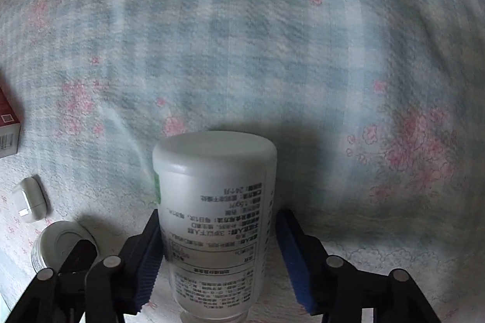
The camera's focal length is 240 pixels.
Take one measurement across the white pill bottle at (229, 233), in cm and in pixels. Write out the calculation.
Physical span ≈ 4.4 cm
Endpoints: (162, 233), (269, 233)
Span in pixels = 269 - 162 = 107 px
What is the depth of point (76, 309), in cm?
6.3
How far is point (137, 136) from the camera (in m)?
0.127
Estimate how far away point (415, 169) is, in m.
0.082
